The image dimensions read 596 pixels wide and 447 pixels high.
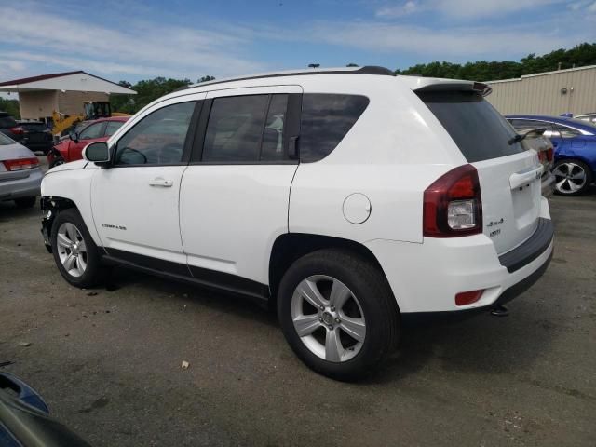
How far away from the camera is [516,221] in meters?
3.02

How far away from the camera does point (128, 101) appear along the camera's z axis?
6756cm

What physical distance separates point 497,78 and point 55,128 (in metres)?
38.2

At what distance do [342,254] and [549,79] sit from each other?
28.8 m

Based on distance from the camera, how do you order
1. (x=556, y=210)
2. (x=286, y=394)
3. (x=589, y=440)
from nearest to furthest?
(x=589, y=440), (x=286, y=394), (x=556, y=210)

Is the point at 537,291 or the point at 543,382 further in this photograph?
the point at 537,291

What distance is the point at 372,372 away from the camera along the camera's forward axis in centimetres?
305

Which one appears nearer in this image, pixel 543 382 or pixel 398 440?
pixel 398 440

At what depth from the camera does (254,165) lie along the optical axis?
3340mm

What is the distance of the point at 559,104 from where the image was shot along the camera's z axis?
2697 centimetres

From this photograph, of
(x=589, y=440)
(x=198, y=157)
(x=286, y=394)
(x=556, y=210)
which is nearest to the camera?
(x=589, y=440)

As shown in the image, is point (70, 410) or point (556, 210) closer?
point (70, 410)

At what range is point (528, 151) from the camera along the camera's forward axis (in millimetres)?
3492

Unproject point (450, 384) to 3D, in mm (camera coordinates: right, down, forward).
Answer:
(951, 1003, 3098)

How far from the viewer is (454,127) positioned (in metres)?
2.89

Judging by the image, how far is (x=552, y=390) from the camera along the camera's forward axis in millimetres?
2992

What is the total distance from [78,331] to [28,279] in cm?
178

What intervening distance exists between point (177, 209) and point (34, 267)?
3.00 metres

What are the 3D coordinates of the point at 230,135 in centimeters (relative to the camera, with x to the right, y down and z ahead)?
(-49, -63, 357)

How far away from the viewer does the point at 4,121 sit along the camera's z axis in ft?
60.3

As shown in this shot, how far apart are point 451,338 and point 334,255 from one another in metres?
1.38

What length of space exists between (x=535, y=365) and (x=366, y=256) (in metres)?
1.43

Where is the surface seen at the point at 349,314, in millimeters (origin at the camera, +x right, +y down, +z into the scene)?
(318, 559, 3057)
